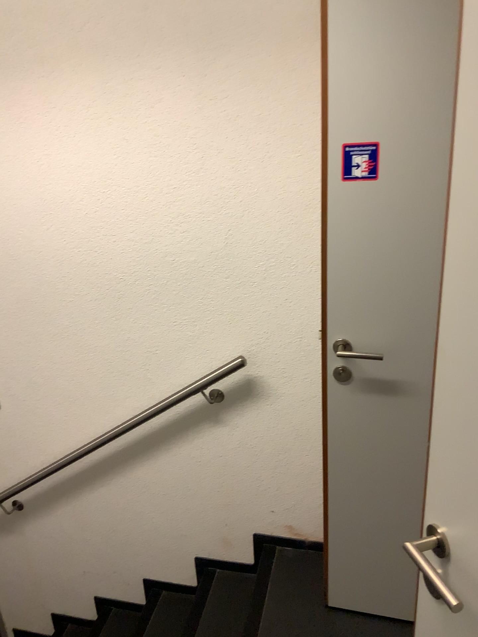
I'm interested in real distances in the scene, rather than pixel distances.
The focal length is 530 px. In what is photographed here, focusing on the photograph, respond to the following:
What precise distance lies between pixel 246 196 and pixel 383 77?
1.92 ft

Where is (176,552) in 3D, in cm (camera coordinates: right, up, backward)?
(-27, -106, -232)

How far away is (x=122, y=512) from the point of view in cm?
231

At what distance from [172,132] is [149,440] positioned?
1195 millimetres

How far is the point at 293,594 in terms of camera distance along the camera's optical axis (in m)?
1.94

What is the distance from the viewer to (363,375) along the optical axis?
4.99ft

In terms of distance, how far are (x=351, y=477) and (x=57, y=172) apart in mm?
1408

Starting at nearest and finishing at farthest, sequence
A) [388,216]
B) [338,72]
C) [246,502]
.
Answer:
[338,72], [388,216], [246,502]

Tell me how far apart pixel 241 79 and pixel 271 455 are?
133cm

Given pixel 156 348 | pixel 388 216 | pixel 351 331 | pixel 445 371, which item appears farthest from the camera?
pixel 156 348

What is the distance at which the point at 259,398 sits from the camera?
6.42 ft

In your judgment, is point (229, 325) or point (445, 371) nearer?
point (445, 371)

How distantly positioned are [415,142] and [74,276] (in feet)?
4.14

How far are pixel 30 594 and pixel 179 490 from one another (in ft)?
3.75

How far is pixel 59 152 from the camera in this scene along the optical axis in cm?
179

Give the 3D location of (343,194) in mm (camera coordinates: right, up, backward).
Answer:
(273, 304, -1369)

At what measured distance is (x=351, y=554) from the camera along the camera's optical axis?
1.77 metres

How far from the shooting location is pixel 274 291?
1797 millimetres

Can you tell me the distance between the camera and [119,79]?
1661 mm

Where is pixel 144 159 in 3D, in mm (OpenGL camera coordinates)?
(-307, 499, -1735)

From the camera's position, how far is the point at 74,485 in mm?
2318

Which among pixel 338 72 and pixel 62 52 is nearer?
pixel 338 72

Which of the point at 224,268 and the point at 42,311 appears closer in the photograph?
the point at 224,268
